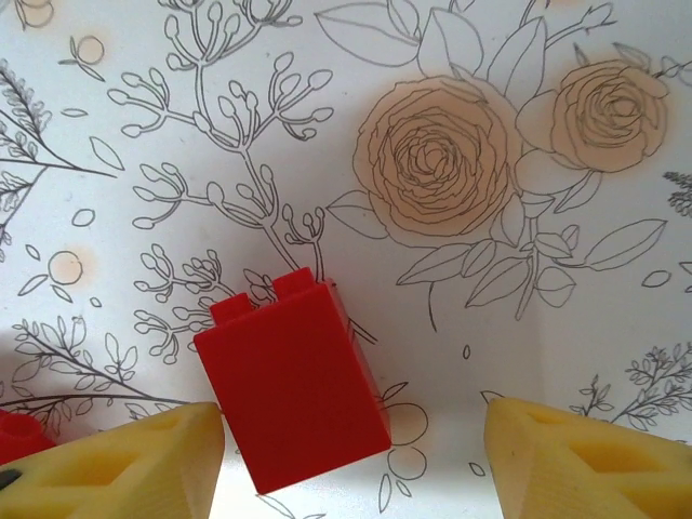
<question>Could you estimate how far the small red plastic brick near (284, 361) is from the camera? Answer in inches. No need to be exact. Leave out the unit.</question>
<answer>3</answer>
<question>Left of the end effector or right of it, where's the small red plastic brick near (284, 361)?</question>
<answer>left</answer>
